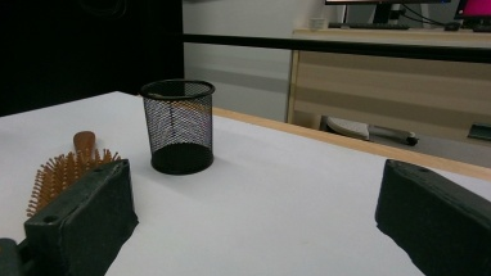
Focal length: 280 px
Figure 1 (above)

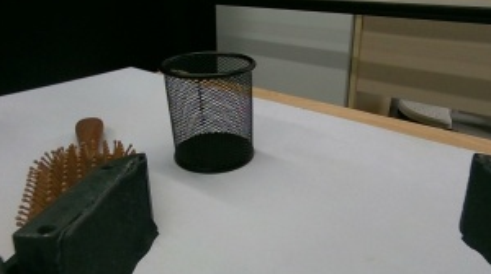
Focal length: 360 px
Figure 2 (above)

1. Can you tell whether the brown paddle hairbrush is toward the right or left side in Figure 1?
left
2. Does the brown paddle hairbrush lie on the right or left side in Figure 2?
left
